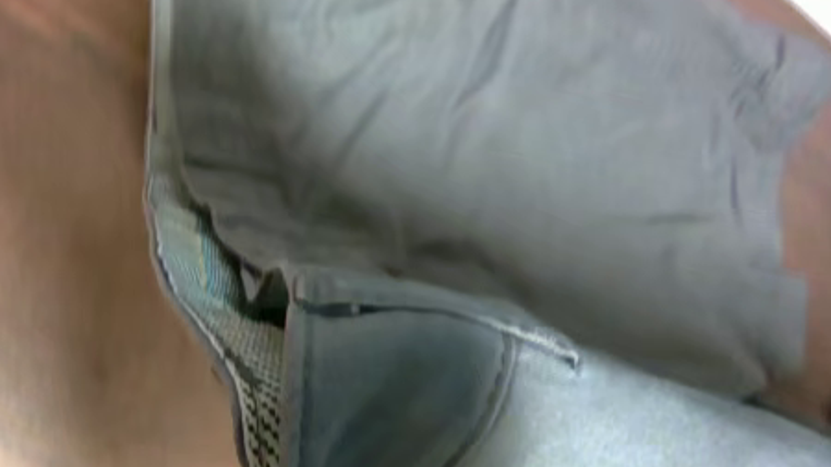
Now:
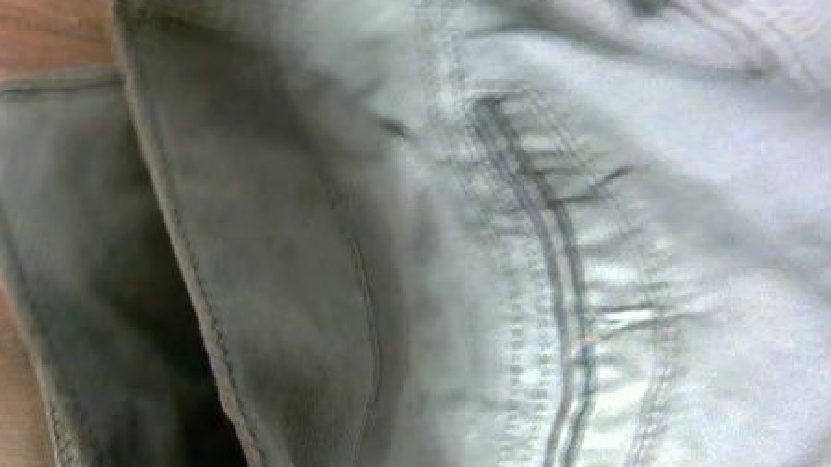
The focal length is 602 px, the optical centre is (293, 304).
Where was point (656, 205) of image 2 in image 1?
[508, 157]
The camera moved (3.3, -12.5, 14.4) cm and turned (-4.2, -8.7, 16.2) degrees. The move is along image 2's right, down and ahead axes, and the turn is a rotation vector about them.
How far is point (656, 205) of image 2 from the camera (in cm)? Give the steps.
Match in image 1: (508, 157)
Lens distortion: small
Without the rotation = (508, 157) rotated by (4.2, 8.7, -16.2) degrees = (561, 25)
Disparity in y = 25 − 205 = -180 px
Pixels from centre = 25 − 304 = -279 px
Depth = (focal length × move down − pixels from centre × move ahead) / disparity = (602 × (-12.5) − (-279) × 14.4) / (-180) = (-7525 − (-4017.6)) / (-180) = -3507.4 / (-180) = 19.5 cm
